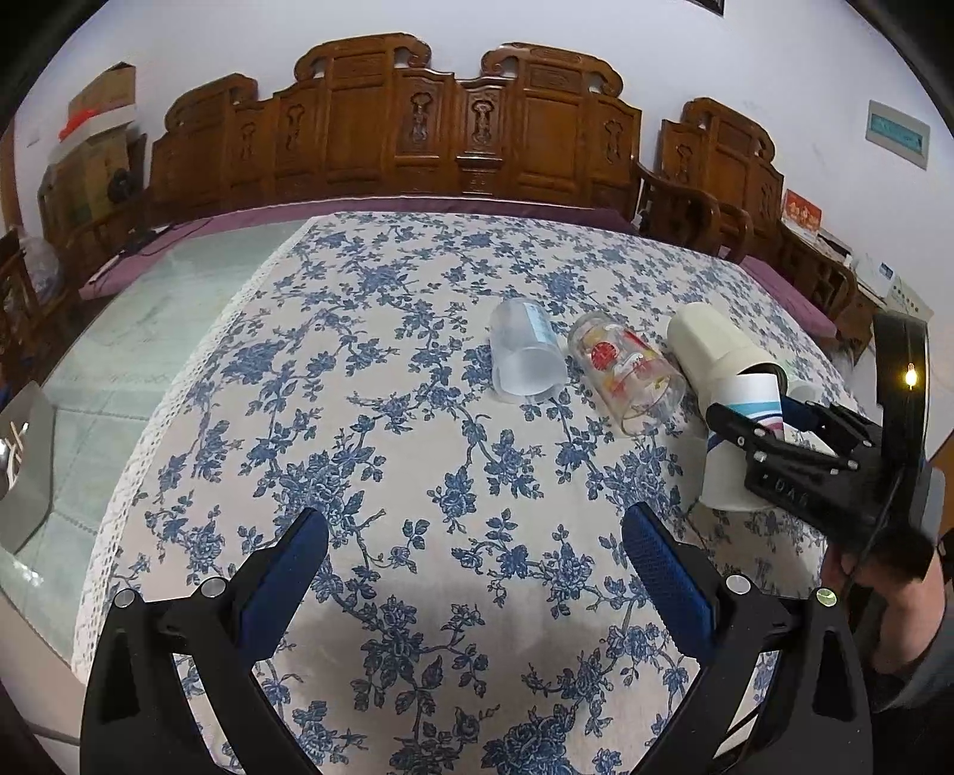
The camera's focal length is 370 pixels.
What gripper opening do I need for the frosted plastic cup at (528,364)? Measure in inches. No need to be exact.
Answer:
2 in.
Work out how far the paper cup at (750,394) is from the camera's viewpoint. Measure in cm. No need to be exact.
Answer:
19 cm.
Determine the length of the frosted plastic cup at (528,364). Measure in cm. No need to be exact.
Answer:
9 cm.
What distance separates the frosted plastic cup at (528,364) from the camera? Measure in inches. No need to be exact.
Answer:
11 in.
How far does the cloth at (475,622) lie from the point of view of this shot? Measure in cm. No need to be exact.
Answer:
18 cm.
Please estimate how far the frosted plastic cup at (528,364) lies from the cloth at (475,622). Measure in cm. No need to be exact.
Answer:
19 cm.
